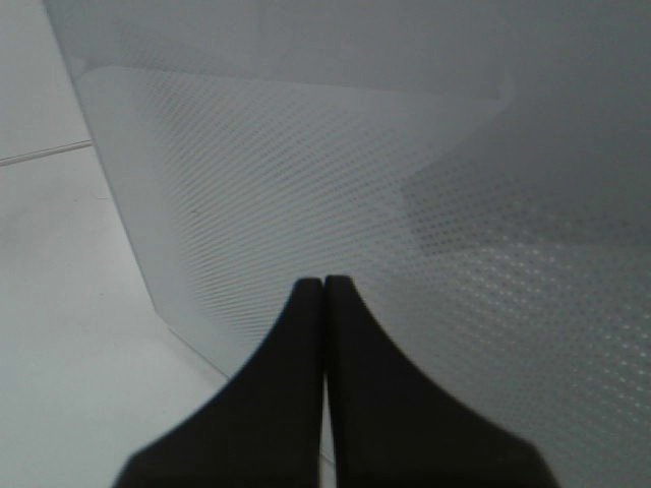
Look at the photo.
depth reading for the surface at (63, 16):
19 cm
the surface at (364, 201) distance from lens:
13 cm
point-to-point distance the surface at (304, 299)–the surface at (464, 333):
5 cm
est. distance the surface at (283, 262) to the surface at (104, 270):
23 cm
